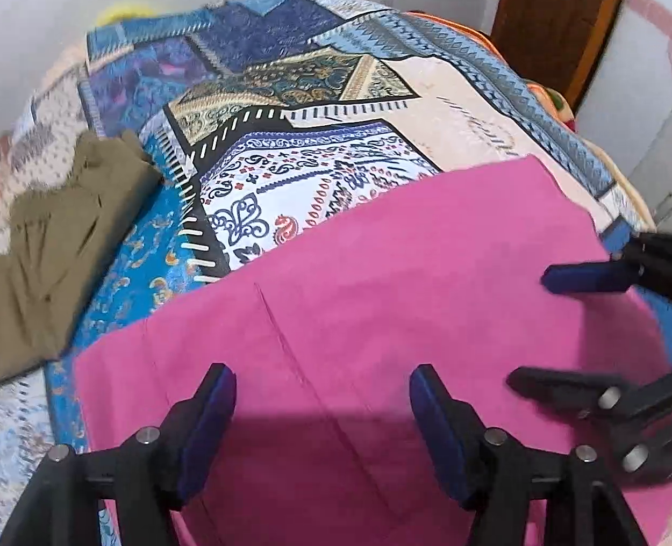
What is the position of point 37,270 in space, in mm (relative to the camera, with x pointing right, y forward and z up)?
(-318, 246, 7)

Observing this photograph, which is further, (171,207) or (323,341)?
(171,207)

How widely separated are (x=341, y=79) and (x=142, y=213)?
0.221 metres

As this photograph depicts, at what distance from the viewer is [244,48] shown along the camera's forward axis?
1.275 ft

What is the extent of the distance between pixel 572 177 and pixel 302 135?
0.901 ft

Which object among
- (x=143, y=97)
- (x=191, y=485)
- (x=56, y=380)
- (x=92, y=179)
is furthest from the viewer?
(x=143, y=97)

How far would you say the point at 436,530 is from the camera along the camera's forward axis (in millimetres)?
80

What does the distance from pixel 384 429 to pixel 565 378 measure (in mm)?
76

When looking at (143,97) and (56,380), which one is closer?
(56,380)

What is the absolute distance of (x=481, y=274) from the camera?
0.153 metres

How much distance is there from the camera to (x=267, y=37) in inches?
15.33

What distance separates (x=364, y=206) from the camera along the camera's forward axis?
172 mm

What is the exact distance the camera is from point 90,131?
284mm

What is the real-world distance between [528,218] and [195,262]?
203 millimetres

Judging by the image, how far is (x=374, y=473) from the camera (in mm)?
92

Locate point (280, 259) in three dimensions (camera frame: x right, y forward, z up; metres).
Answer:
(-0.025, 0.145, 0.006)

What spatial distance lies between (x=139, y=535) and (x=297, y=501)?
0.195ft

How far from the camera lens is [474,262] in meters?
0.156

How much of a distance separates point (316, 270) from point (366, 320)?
0.031 meters

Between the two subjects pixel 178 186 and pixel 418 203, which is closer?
pixel 418 203

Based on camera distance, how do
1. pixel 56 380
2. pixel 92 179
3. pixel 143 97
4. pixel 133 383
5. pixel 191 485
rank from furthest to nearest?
pixel 143 97
pixel 92 179
pixel 56 380
pixel 133 383
pixel 191 485

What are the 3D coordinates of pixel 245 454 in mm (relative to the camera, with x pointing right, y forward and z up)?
(-29, 93, -59)

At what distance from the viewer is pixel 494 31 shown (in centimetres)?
157.9
